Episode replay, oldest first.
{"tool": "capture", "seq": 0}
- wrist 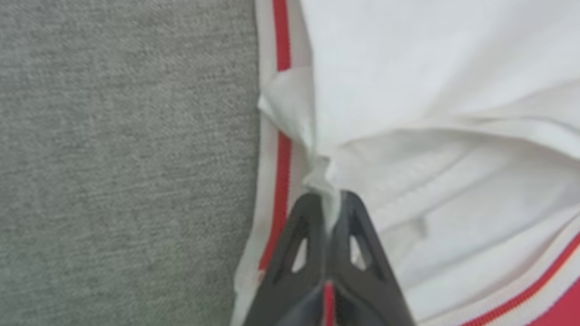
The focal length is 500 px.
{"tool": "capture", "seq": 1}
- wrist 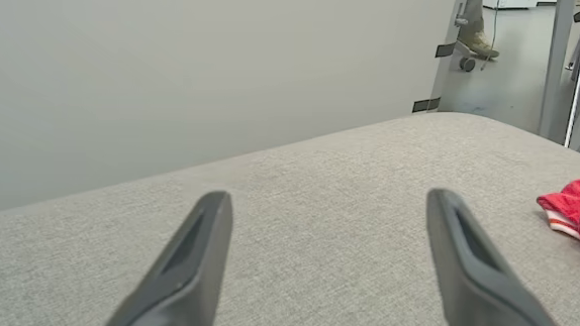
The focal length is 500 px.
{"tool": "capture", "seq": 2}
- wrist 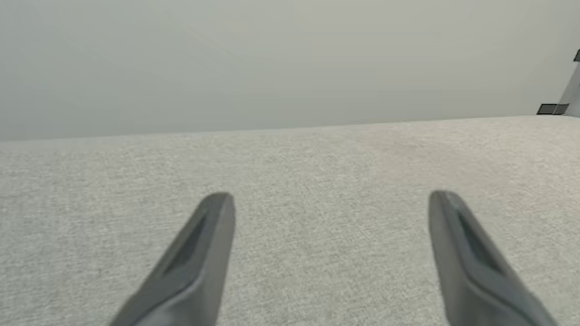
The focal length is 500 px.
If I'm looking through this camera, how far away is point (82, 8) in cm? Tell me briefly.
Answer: 48.4 cm.
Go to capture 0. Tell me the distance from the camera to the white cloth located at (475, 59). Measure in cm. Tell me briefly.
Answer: Approximately 12.2 cm.
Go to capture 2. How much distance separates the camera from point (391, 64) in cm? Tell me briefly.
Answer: It's 63.6 cm away.
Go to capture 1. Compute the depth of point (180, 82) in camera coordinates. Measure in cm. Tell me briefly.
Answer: It's 57.7 cm away.
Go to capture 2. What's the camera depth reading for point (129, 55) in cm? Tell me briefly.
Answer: Estimated at 52.3 cm.
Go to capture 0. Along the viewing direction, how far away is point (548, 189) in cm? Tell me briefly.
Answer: About 13.3 cm from the camera.
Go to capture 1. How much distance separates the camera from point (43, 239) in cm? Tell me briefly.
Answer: That's 29.3 cm.
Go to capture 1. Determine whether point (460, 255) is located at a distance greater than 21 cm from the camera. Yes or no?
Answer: No
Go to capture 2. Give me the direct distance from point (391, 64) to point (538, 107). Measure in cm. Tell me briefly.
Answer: About 30.6 cm, straight-line.
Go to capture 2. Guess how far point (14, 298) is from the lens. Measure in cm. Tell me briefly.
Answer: Its depth is about 19.8 cm.
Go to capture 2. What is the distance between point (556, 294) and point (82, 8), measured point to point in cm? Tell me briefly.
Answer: approx 46.6 cm
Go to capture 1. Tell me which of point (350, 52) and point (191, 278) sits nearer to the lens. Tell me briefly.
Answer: Point (191, 278), by the look of it.
